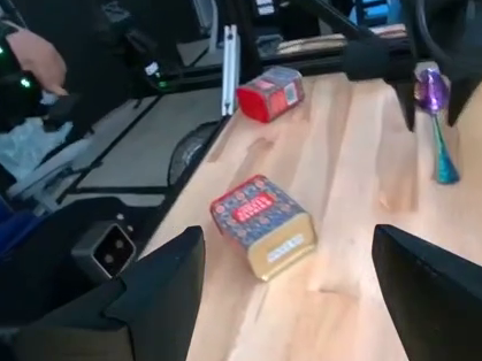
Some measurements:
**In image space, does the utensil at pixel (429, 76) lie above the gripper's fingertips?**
yes

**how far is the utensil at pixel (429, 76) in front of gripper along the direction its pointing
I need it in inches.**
10.6 in

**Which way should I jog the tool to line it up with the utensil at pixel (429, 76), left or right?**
right

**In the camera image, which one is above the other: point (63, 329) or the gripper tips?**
the gripper tips

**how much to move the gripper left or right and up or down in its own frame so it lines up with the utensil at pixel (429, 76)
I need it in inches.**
right: 5.8 in; up: 1.0 in

